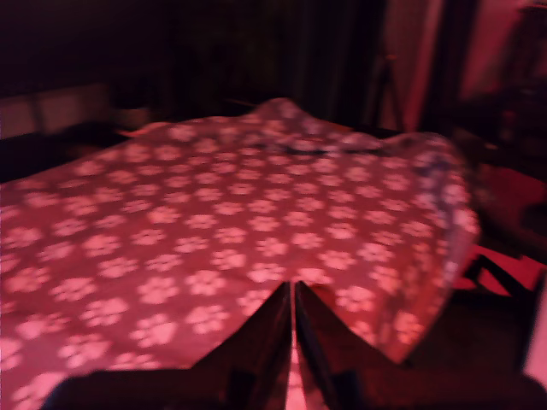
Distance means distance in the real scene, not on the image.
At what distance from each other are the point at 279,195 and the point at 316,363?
42.0 cm

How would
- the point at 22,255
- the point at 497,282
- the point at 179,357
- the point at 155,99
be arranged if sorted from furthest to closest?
the point at 497,282 > the point at 155,99 > the point at 22,255 > the point at 179,357

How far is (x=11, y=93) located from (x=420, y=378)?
0.564m

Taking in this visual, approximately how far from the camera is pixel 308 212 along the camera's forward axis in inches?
18.37

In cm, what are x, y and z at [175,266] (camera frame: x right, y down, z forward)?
(-9.6, 5.6, 36.7)

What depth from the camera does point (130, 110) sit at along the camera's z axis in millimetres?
653

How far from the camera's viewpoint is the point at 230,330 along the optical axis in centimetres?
30.5

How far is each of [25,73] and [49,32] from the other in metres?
0.058

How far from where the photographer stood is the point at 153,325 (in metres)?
0.307

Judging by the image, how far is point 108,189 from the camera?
1.591ft

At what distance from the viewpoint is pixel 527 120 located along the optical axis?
384mm

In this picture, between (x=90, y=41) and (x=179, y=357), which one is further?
(x=90, y=41)

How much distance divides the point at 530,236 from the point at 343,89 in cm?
62.3

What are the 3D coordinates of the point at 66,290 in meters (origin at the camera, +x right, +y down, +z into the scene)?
(-0.182, 0.071, 0.336)

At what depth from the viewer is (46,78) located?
0.493m

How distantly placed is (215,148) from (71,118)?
10.54 inches

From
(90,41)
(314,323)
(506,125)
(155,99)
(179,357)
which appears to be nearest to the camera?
(314,323)

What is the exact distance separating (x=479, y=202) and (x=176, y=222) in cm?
37.4

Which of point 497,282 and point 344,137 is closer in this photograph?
point 344,137

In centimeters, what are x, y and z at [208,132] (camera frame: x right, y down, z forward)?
(-10.6, -11.9, 60.4)

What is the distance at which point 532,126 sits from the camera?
15.07 inches

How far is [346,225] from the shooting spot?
443 mm

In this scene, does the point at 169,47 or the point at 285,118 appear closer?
the point at 169,47
